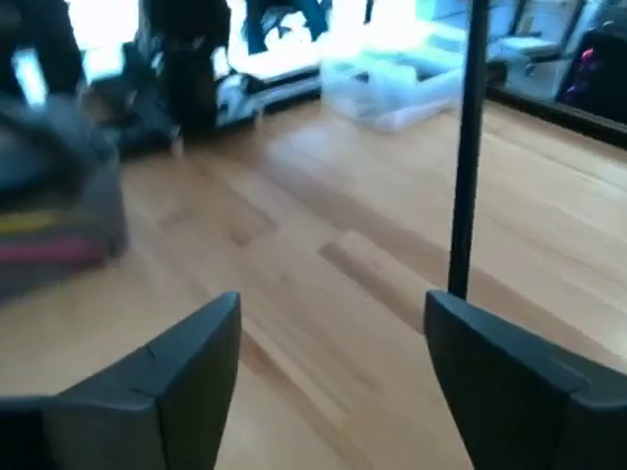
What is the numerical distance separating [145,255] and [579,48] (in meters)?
2.907

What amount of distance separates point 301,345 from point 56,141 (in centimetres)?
26.4

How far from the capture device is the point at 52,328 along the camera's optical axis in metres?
0.268

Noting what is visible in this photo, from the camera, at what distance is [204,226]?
1.168ft

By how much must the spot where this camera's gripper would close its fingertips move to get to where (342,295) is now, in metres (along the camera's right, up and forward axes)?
(0.015, -0.025, 0.198)

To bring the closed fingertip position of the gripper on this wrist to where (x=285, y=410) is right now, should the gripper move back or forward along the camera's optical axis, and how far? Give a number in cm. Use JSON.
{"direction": "forward", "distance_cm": 12.8}

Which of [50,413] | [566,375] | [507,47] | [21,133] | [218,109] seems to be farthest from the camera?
[507,47]

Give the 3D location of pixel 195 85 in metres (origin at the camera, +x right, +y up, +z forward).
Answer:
(-0.126, 0.159, 0.444)

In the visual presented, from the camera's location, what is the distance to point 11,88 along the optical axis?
2.097 feet

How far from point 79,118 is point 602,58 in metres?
2.906

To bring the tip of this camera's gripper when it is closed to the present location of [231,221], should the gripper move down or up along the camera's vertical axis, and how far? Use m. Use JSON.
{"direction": "up", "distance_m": 0.030}

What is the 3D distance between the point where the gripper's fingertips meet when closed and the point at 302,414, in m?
0.151

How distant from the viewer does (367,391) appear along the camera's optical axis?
0.250m

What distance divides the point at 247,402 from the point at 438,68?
21.26 inches

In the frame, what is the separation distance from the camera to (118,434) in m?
0.047

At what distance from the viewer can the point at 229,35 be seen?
1.462ft

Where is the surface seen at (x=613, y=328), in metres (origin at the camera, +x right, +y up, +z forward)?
(0.207, -0.065, 0.298)

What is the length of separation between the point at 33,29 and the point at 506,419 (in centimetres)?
80.4

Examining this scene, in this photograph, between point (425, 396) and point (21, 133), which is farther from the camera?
point (21, 133)

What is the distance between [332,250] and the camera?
0.344m

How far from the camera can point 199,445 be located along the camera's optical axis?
7.4 centimetres

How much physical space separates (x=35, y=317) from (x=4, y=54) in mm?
552

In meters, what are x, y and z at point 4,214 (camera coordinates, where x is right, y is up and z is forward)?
(-0.264, 0.017, 0.349)

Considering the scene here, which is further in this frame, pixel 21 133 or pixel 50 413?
pixel 21 133

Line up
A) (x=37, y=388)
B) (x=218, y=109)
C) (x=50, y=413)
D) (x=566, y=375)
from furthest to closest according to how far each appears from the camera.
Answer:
(x=218, y=109) → (x=37, y=388) → (x=566, y=375) → (x=50, y=413)

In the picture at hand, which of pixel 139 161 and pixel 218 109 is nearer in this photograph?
pixel 139 161

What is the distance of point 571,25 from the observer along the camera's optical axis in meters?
3.440
